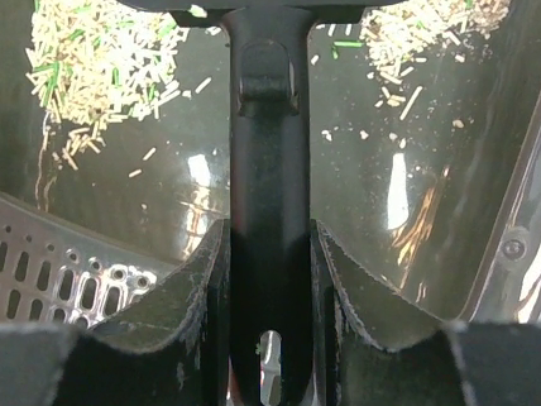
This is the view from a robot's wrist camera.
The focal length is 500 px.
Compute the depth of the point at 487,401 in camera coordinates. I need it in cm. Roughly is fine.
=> about 3 cm
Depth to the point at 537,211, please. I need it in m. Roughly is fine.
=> about 0.15 m
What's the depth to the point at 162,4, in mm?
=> about 131 mm
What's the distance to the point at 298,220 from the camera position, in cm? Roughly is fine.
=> about 13 cm
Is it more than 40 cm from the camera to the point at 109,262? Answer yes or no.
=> no
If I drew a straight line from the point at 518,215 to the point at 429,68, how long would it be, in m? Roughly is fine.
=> about 0.10 m
